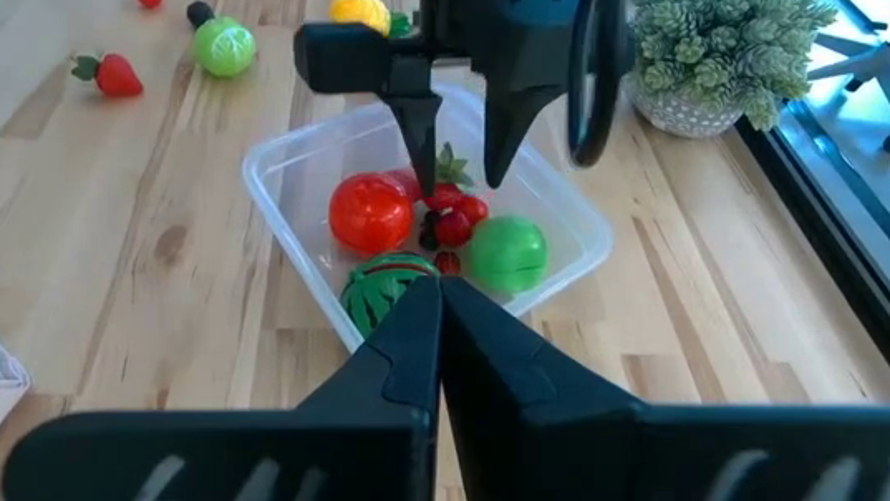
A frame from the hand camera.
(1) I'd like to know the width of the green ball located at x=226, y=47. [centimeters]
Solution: Around 5 centimeters
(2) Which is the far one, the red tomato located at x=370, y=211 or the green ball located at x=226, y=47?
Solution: The green ball
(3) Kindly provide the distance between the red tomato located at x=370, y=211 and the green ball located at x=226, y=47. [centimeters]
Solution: Around 23 centimeters
